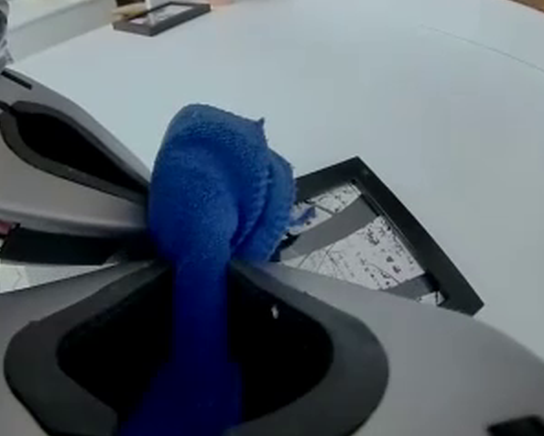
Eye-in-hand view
the blue cloth seen at (222,182) z-depth	4.7 inches
sensor-to-pixel (341,156) distance	8.0 inches
depth at pixel (244,257)	4.8 inches
front-most of pixel (195,312), pixel (261,246)	pixel (195,312)
